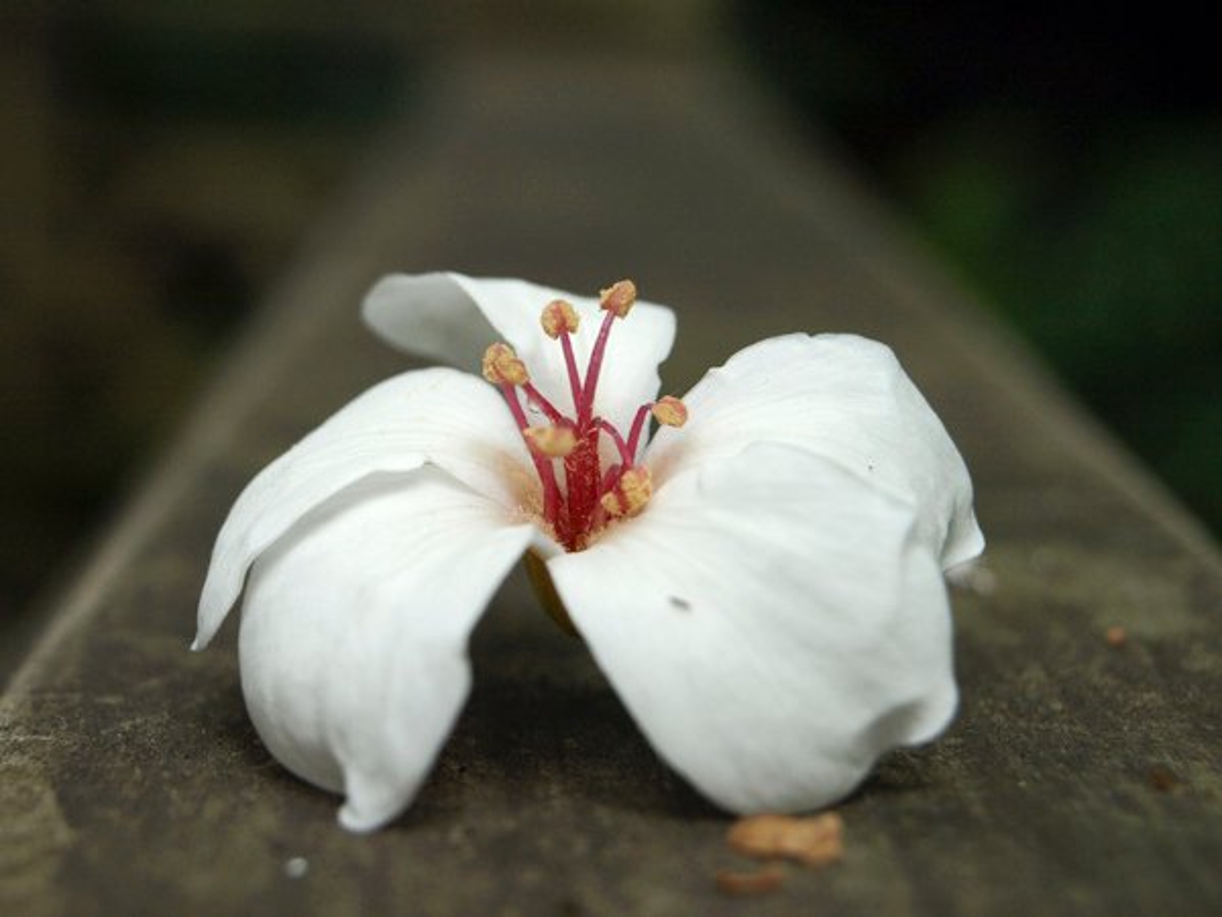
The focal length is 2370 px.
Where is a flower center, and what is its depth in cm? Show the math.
Pixel: (583, 430)
Edges: (561, 300), (587, 545)
Size in the image = sqrt((587 - 561)^2 + (545 - 300)^2) = 246 px
Actual size ≈ 1.4 cm
Depth = focal length * actual size / size in the image = 2370 * 1.4 / 246 = 13.5 cm
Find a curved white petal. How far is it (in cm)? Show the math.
Pixel: (768, 626)
Edges: (557, 557), (948, 716)
Size in the image = sqrt((948 - 557)^2 + (716 - 557)^2) = 422 px
Actual size ≈ 2.0 cm
Depth = focal length * actual size / size in the image = 2370 * 2.0 / 422 = 11.2 cm
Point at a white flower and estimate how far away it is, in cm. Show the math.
Pixel: (628, 538)
Edges: (218, 545), (976, 551)
Size in the image = sqrt((976 - 218)^2 + (551 - 545)^2) = 758 px
Actual size ≈ 3.8 cm
Depth = focal length * actual size / size in the image = 2370 * 3.8 / 758 = 11.9 cm
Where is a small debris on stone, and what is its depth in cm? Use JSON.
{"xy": [791, 838], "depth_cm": 11.3}
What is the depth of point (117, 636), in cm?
14.6
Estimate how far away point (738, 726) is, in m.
0.11
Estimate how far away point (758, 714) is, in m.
0.11
